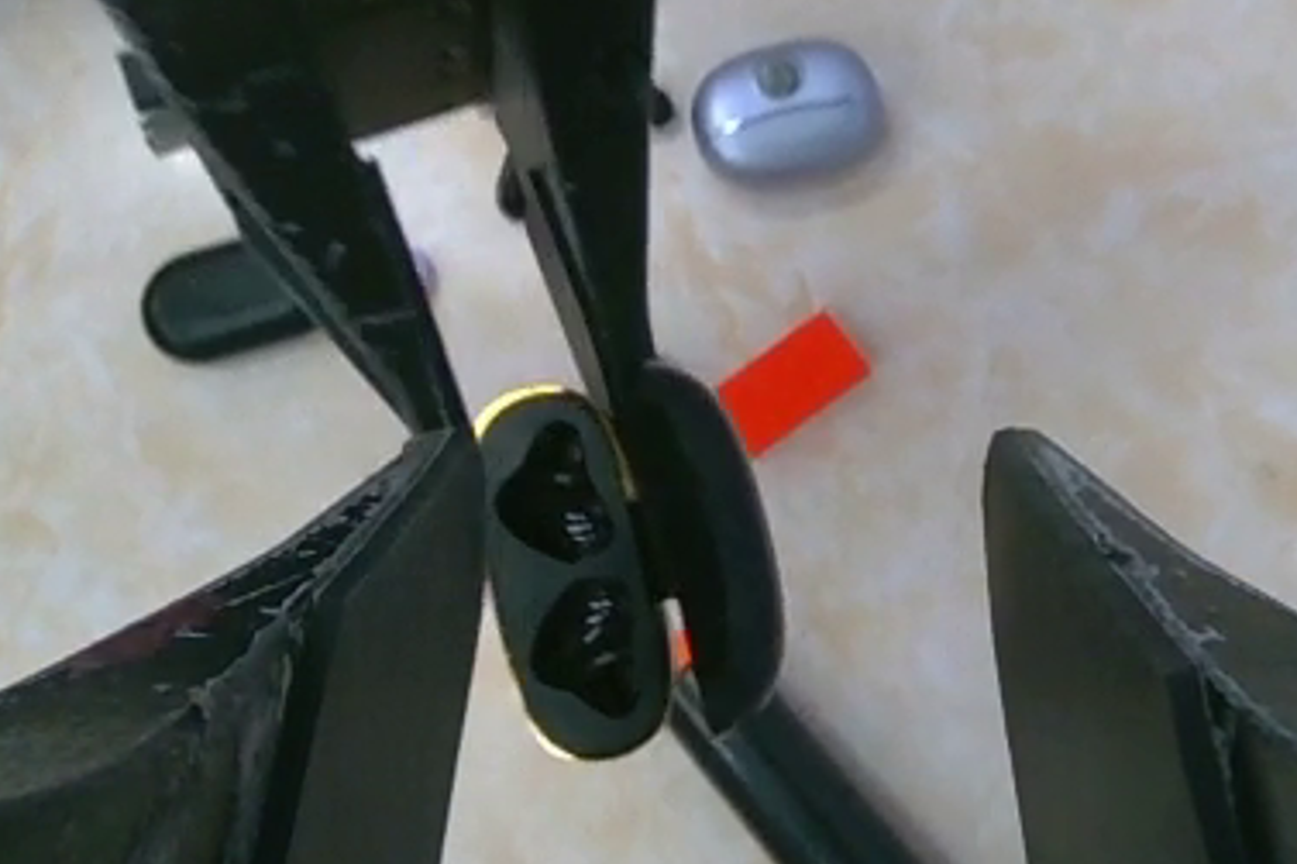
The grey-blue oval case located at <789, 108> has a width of 6.4 centimeters.
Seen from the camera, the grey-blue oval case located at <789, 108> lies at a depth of 49.4 centimeters.
